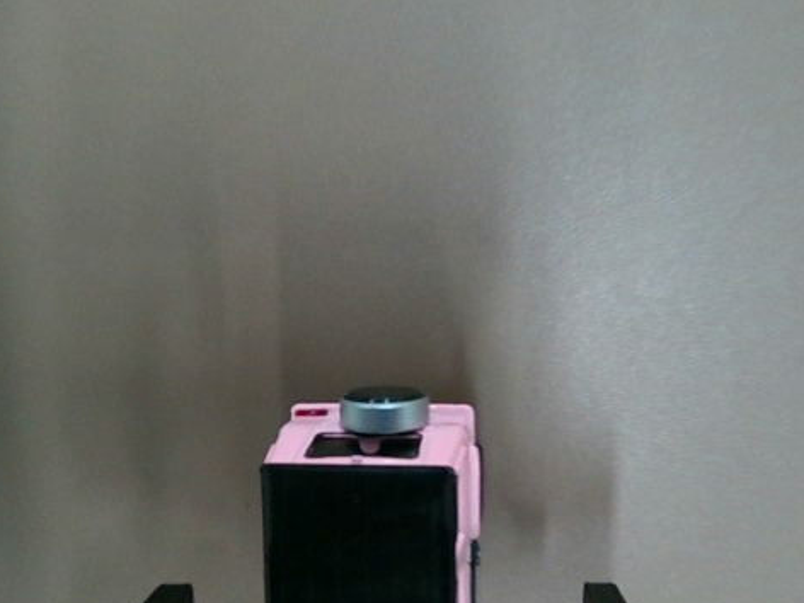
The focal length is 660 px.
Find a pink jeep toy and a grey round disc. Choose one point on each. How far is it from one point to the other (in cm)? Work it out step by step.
Pink jeep toy: at (377, 595), depth ≈ 13.8 cm
Grey round disc: at (387, 411), depth ≈ 14.8 cm
Gap in the image plane ≈ 3.8 cm
Depth gap = 14.8 − 13.8 = 1.0 cm
Straight-line distance = √(gap in the image plane² + depth gap²) = √(3.8² + 1.0²) = 3.9 cm
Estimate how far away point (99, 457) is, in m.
0.195
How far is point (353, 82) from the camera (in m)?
0.178
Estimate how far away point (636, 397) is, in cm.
18.2
